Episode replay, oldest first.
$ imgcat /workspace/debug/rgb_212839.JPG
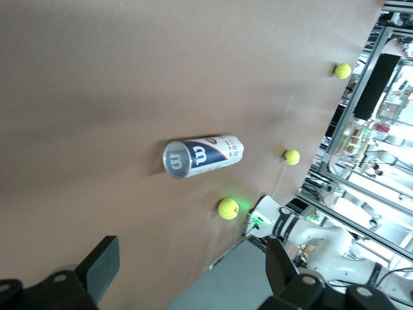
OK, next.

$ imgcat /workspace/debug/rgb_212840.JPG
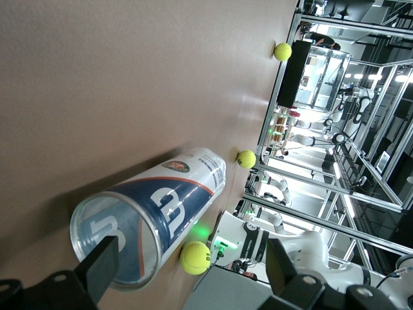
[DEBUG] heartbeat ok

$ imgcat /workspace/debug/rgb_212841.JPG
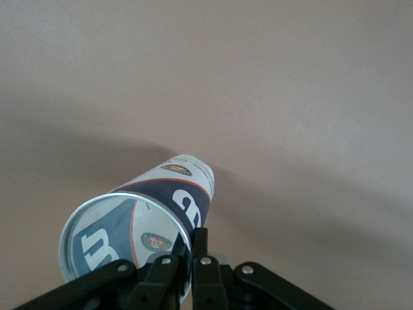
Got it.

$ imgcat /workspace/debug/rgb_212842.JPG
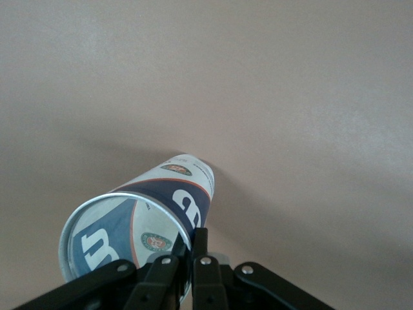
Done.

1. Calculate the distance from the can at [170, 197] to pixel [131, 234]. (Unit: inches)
approx 2.8 inches
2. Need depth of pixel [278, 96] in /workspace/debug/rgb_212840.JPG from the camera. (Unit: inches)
Estimated at 78.9 inches.
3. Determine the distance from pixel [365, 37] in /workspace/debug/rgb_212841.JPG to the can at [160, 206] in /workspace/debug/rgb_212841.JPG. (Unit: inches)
I get 17.3 inches.
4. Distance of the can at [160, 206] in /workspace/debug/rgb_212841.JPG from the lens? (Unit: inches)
Somewhere near 5.6 inches.
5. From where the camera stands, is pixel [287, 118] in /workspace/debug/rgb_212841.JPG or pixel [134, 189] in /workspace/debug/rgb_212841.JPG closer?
Pixel [134, 189] in /workspace/debug/rgb_212841.JPG is nearer.
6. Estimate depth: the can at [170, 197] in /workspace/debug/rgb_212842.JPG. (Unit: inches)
6.1 inches or so.
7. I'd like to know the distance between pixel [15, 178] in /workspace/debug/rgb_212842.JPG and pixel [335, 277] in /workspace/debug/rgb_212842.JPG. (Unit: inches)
19.1 inches or so.
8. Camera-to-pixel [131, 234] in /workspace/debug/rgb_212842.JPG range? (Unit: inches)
7.8 inches, roughly.
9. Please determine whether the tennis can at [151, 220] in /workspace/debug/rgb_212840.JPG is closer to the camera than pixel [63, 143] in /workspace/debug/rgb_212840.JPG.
No
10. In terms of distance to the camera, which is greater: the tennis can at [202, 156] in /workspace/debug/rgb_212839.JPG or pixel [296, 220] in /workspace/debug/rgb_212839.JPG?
Pixel [296, 220] in /workspace/debug/rgb_212839.JPG is farther.
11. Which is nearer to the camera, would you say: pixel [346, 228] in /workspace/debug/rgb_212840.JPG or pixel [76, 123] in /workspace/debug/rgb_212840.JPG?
Pixel [76, 123] in /workspace/debug/rgb_212840.JPG is nearer the lens.
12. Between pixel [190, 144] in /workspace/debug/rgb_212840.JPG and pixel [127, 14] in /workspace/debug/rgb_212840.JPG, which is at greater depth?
Pixel [190, 144] in /workspace/debug/rgb_212840.JPG sits farther back.
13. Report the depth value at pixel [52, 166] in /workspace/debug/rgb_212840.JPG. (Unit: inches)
6.1 inches from the camera.
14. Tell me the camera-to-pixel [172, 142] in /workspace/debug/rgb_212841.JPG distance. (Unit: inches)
Depth: 15.9 inches.
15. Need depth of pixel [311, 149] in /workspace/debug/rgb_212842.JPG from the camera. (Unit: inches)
Looks like 12.9 inches.
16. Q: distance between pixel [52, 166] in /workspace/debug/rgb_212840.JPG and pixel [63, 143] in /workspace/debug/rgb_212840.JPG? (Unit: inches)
Just about 0.6 inches.
